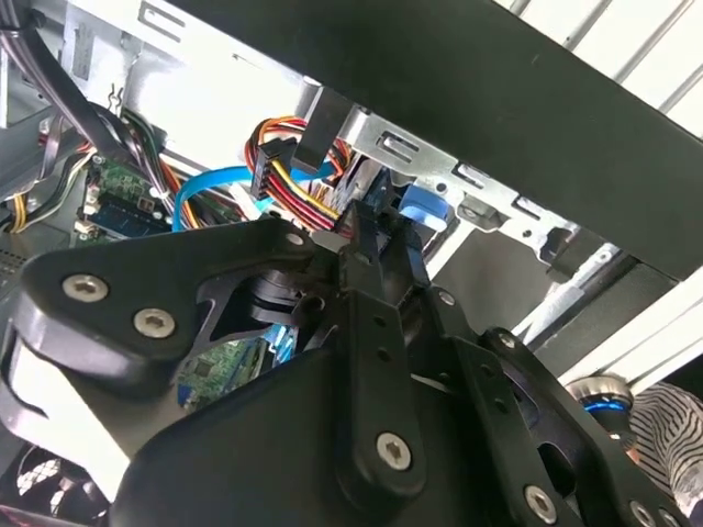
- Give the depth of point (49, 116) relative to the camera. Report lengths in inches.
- Approx. 9.2 inches.
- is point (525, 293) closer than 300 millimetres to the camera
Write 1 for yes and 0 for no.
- 1
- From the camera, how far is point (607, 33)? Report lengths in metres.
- Approx. 0.263 metres.
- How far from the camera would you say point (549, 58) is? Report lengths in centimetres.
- Approx. 10.6 centimetres.
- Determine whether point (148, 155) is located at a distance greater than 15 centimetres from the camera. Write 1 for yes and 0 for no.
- 1
